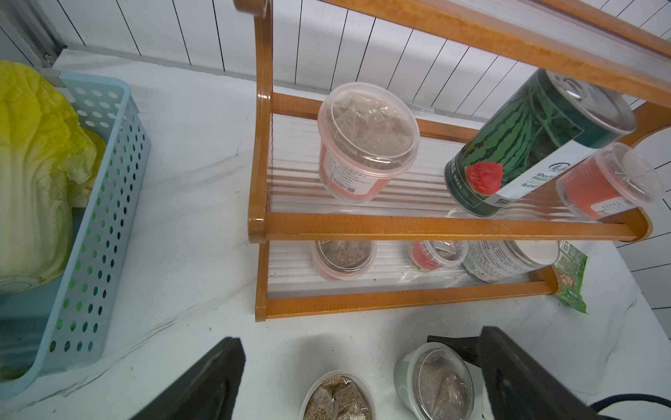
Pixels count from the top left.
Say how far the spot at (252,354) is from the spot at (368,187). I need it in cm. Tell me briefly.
Estimated: 23.0 cm.
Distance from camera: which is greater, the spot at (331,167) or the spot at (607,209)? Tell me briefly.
The spot at (607,209), it's more distant.
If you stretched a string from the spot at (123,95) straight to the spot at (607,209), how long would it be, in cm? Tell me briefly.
Around 57.2 cm.
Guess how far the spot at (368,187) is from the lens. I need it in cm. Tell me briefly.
Depth: 18.2 cm.
